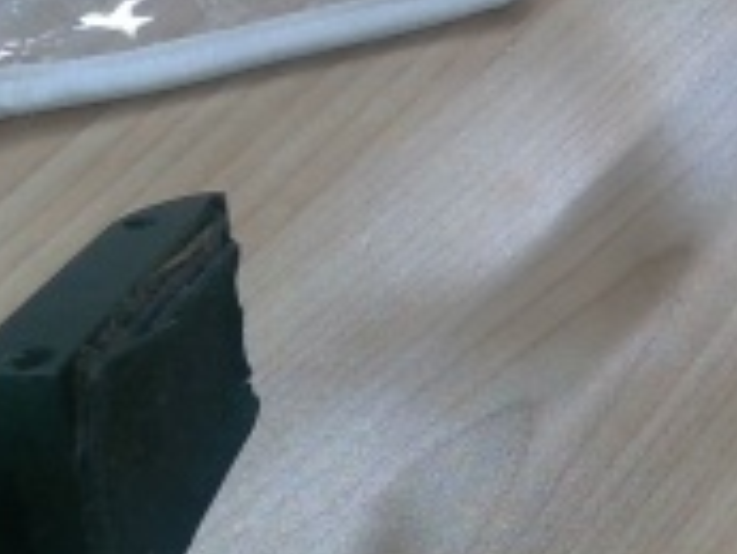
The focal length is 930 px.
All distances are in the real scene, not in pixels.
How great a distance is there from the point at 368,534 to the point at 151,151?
84 millimetres

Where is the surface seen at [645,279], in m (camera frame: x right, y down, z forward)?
(0.048, 0.000, 0.155)

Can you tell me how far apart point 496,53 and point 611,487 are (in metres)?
0.09

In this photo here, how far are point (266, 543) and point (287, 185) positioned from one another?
0.06 m

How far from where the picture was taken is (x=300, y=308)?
162 mm

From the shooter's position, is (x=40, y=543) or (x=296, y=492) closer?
(x=40, y=543)

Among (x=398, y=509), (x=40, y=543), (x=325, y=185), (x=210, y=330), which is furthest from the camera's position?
(x=325, y=185)

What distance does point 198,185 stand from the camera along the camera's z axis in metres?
0.18

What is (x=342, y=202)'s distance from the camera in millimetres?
170

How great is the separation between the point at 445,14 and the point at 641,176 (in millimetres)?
51

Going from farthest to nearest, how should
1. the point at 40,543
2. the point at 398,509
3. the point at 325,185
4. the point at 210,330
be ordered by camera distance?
the point at 325,185
the point at 398,509
the point at 210,330
the point at 40,543

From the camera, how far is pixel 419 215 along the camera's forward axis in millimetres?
167

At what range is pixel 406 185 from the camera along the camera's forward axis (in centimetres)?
17.0

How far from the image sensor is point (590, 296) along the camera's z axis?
15.5 centimetres

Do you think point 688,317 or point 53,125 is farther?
point 53,125

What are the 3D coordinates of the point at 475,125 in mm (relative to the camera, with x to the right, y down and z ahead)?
(21, -29, 173)

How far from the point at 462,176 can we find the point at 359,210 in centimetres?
2.0

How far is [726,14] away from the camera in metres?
0.18

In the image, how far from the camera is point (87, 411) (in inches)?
2.94

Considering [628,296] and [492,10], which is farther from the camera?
[492,10]

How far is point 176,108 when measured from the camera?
0.18 metres

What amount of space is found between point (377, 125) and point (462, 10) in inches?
1.15

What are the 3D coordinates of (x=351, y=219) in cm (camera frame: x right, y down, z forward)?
(-0.2, -1.0, 16.8)
